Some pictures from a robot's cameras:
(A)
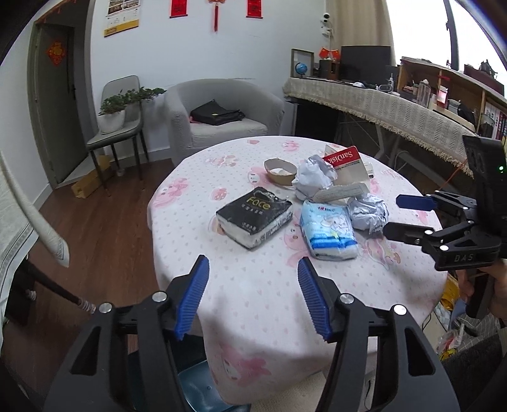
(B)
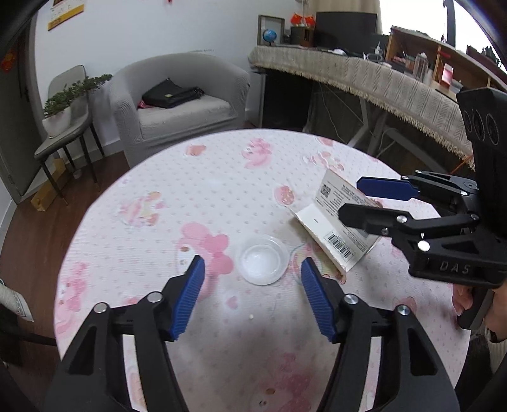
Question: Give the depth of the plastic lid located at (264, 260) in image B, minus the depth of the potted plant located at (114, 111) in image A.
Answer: -76.0 cm

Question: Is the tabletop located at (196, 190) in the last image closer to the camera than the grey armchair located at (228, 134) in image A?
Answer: yes

